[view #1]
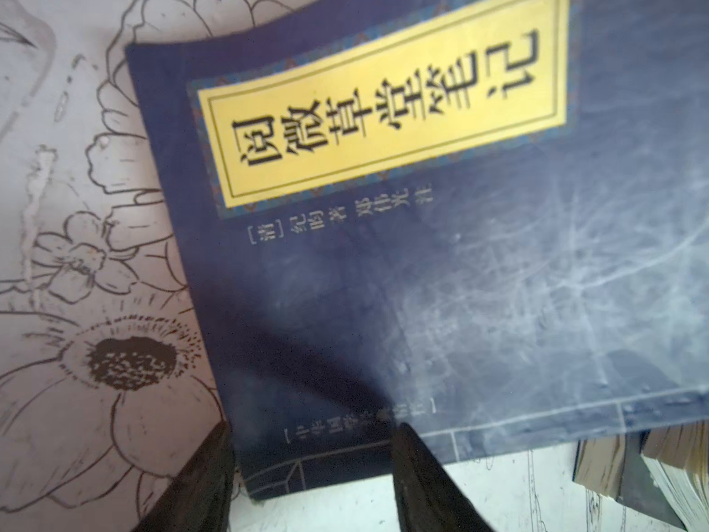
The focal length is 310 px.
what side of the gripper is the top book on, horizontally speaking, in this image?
Right.

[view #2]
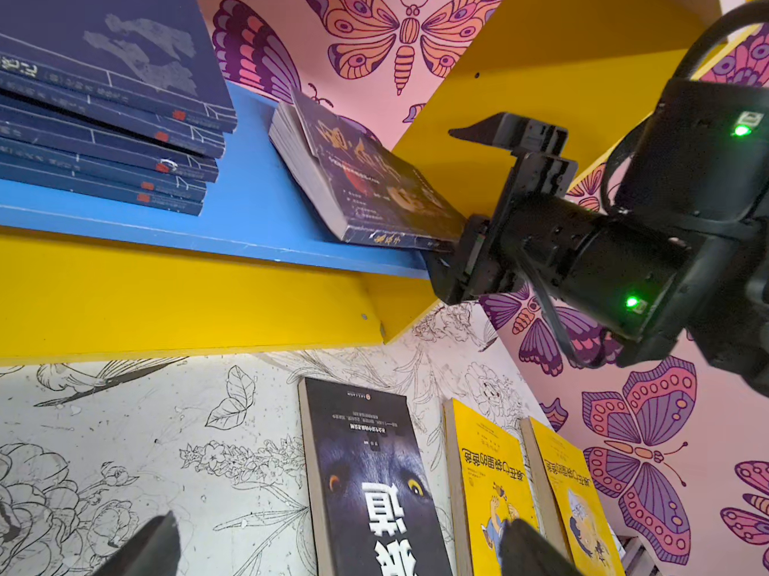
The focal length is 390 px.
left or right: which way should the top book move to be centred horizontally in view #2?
Right.

